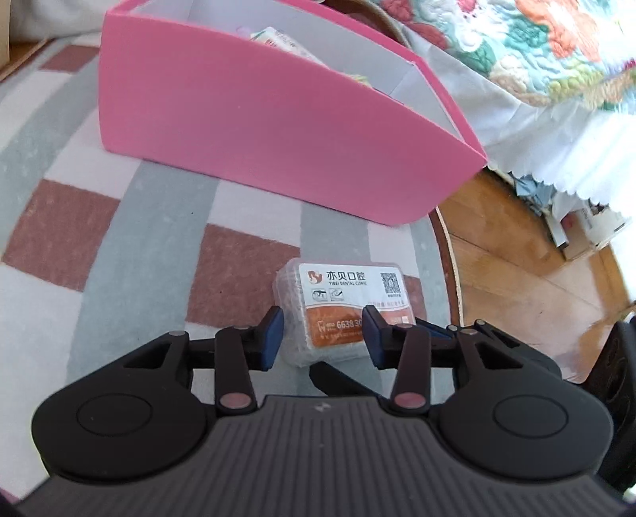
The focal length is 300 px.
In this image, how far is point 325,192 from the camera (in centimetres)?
23.3

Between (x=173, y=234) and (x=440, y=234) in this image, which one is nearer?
(x=173, y=234)

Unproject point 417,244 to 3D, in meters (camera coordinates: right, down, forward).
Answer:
(0.098, 0.000, 0.289)

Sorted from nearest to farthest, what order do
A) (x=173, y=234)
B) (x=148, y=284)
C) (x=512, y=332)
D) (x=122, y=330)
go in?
(x=122, y=330), (x=148, y=284), (x=173, y=234), (x=512, y=332)

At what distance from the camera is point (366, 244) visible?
0.25 metres

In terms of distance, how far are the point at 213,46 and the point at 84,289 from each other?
15.2 centimetres

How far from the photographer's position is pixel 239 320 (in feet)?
0.55

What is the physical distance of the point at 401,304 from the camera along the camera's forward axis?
0.19 m

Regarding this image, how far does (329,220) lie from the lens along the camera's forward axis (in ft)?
0.80

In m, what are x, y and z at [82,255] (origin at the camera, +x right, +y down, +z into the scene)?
(-0.142, 0.006, 0.135)

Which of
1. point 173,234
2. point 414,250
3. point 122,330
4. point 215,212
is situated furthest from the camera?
point 414,250

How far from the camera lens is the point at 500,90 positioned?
0.32 meters

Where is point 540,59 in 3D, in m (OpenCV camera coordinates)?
(0.311, -0.262, 0.268)

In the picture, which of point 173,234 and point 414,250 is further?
point 414,250

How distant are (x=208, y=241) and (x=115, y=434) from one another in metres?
0.15

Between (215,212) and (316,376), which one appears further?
(215,212)

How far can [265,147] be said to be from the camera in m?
0.19

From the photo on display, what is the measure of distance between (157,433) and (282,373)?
0.408ft

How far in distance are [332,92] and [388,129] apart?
0.152 feet

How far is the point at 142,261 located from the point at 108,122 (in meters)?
0.10

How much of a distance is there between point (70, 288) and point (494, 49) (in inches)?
19.86

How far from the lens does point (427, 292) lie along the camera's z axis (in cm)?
26.0

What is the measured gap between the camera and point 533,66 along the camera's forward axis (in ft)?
0.91
